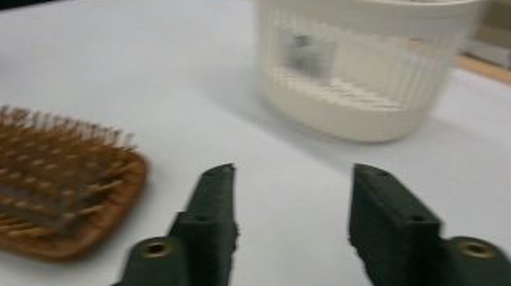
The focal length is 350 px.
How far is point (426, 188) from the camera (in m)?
0.221
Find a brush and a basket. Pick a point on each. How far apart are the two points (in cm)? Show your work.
Brush: at (30, 187), depth ~ 17.7 cm
Basket: at (356, 68), depth ~ 21.1 cm
Difference across the image ~ 19.2 cm
Depth difference = 21.1 - 17.7 = 3.4 cm
Straight-line distance = sqrt(difference across the image**2 + depth difference**2) = sqrt(19.2**2 + 3.4**2) = 19.5 cm
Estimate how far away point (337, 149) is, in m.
0.248
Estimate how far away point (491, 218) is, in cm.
20.4
